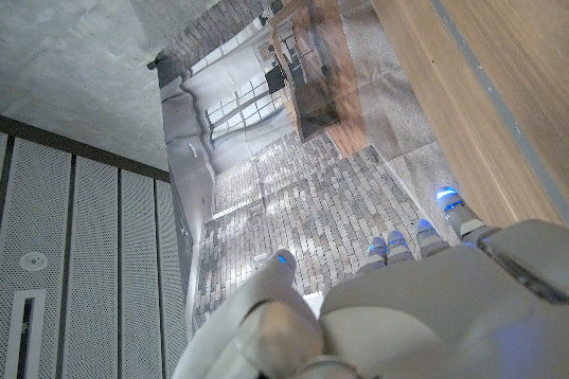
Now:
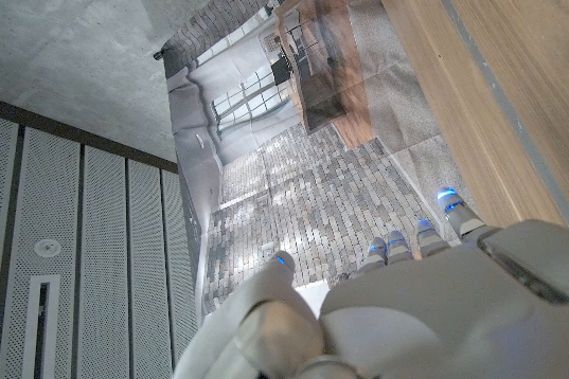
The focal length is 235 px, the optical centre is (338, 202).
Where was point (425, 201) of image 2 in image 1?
[422, 209]
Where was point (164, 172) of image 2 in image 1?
[158, 181]
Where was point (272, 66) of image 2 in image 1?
[266, 75]
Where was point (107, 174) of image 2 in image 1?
[99, 184]
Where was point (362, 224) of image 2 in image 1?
[358, 234]
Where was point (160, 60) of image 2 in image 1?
[154, 70]
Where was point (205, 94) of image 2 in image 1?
[198, 103]
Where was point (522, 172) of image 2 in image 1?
[522, 178]
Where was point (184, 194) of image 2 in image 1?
[176, 203]
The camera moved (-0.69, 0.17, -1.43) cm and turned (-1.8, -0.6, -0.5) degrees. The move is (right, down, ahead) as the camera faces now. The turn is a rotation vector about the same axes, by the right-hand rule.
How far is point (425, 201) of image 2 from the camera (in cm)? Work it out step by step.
Same point in image 1: (422, 209)
Lens distortion: small
With the camera's turn undone = (422, 209) rotated by (1.8, 0.6, 0.5) degrees = (425, 202)
Disparity in y = 202 - 201 = 1 px, too small to triangulate
Depth by eye: about 53.5 cm
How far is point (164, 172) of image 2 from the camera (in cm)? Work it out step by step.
Same point in image 1: (158, 181)
Lens distortion: small
With the camera's turn undone = (158, 181) rotated by (1.8, 0.6, 0.5) degrees = (161, 172)
Disparity in x = 161 - 164 = -3 px, too small to triangulate
Depth by eye: about 156.5 cm
